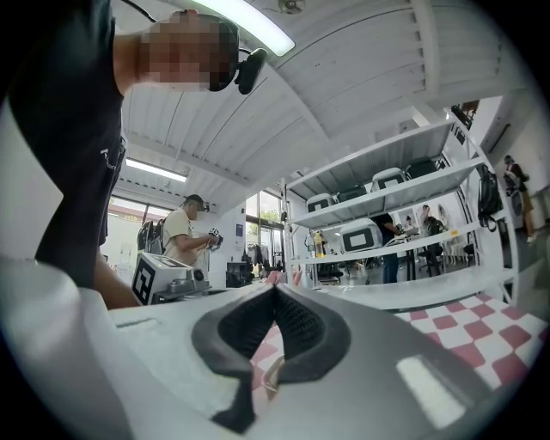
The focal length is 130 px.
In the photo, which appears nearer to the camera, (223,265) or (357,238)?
(357,238)

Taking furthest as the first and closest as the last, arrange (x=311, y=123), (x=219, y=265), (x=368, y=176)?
(x=219, y=265) → (x=311, y=123) → (x=368, y=176)

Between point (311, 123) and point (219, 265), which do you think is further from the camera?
point (219, 265)

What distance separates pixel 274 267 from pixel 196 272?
18.949 feet

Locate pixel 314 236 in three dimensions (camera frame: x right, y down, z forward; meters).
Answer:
(0.393, 0.178, 1.258)

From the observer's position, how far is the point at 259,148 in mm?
2262

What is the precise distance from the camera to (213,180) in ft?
10.156

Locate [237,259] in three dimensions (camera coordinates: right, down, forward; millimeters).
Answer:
(-1443, 1530, 4721)

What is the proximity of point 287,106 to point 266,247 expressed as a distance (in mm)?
5175

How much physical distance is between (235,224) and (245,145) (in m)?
3.372

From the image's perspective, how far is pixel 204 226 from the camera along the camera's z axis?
408.4cm

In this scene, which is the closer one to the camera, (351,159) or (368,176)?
(351,159)

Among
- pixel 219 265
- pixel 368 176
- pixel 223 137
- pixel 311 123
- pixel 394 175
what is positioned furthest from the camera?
pixel 219 265

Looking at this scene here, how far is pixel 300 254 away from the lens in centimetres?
619.5

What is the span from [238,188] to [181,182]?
1.583 m

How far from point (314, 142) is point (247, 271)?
452.5cm

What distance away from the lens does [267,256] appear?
566.9cm

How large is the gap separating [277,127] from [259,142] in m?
0.418

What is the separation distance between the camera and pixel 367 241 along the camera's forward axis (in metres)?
0.892

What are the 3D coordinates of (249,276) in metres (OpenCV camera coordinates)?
(-0.966, 2.142, 4.567)

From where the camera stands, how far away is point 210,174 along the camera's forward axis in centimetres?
255.0

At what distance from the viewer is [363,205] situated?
113.5 centimetres

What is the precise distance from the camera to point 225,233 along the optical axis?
15.081 ft
